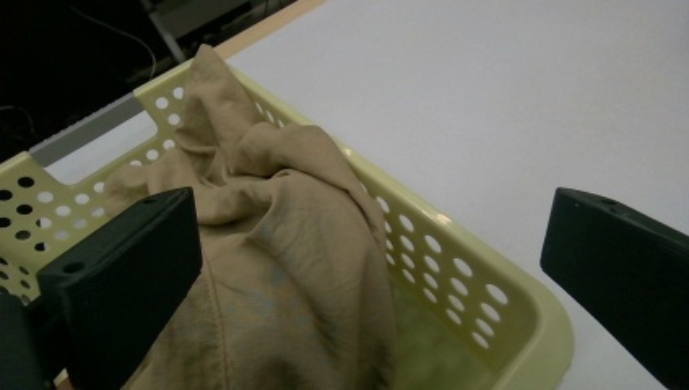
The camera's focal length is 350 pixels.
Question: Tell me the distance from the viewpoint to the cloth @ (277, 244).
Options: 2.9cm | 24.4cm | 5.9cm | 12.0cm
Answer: 12.0cm

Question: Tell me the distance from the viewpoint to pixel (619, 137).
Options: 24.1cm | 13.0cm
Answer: 24.1cm

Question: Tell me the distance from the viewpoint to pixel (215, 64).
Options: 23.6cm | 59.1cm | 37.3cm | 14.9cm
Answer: 23.6cm

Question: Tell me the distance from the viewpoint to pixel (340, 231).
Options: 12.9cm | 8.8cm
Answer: 12.9cm

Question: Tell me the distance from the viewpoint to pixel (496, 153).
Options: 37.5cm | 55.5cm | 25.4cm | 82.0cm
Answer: 25.4cm

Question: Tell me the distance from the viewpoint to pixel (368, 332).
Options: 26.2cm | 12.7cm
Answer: 12.7cm

